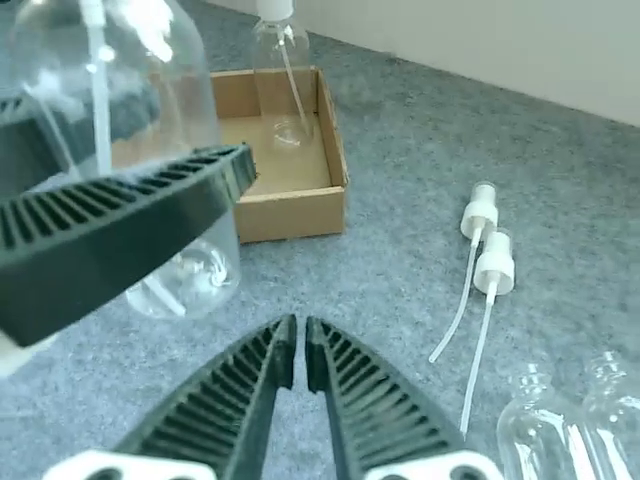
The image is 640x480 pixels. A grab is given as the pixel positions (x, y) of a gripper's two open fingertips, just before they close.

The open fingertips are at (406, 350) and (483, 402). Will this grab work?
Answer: No

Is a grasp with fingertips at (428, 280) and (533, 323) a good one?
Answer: Yes

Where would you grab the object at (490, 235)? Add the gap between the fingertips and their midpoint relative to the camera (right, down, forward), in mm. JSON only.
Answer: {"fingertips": [[449, 269], [529, 291]], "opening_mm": 48, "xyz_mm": [97, 24, 278]}

